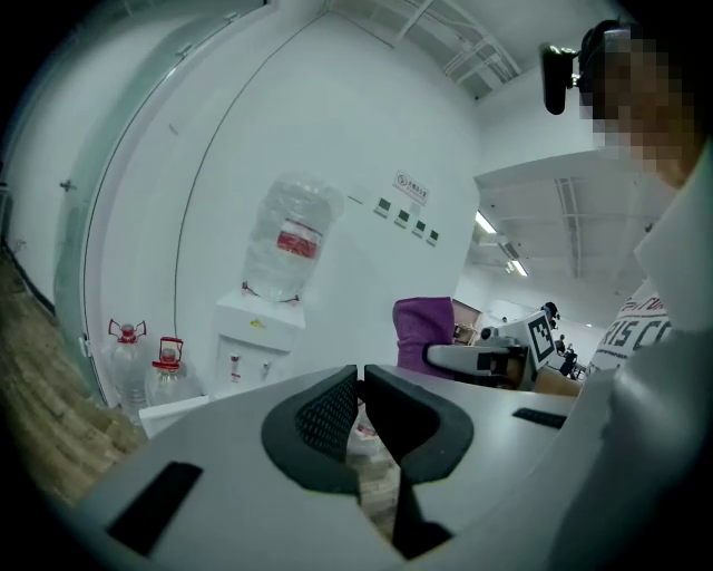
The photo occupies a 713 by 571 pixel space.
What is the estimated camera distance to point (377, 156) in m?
0.77

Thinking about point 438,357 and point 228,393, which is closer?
point 438,357

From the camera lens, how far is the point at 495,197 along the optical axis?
7.676ft

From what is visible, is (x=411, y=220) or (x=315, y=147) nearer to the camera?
(x=315, y=147)

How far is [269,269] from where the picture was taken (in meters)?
0.49

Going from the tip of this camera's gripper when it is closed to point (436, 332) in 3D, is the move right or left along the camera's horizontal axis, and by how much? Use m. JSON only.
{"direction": "right", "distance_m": 0.079}

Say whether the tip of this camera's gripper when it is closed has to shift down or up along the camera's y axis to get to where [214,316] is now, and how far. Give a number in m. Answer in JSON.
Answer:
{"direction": "down", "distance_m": 0.042}

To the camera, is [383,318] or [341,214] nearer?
[341,214]

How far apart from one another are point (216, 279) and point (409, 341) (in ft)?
2.62

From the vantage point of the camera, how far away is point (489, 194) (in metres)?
2.35

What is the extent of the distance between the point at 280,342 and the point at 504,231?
4.57 meters

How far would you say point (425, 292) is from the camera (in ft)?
3.38

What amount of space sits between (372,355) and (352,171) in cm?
102.6

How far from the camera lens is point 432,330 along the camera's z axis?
0.17 metres

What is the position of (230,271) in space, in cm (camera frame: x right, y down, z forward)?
(-55.1, -5.5, 62.6)

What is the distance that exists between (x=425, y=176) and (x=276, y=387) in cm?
117.6

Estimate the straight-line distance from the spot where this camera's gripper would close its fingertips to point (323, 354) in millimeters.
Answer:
840

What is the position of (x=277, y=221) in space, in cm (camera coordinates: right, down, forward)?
(-24.2, -19.2, 46.7)

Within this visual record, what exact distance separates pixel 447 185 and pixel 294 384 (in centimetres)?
130.5

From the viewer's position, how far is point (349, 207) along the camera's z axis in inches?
30.52

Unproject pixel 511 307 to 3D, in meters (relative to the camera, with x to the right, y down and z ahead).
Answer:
(4.956, 0.737, 4.254)

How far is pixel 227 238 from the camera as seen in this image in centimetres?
59.8

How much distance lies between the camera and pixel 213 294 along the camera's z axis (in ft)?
2.00

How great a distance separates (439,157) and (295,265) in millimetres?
1153

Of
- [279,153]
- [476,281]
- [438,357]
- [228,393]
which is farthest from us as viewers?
[476,281]

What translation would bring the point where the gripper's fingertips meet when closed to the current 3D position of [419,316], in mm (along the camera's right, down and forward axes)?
(60, -18, 67)

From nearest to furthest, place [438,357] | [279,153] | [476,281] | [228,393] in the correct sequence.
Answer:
[438,357], [228,393], [279,153], [476,281]
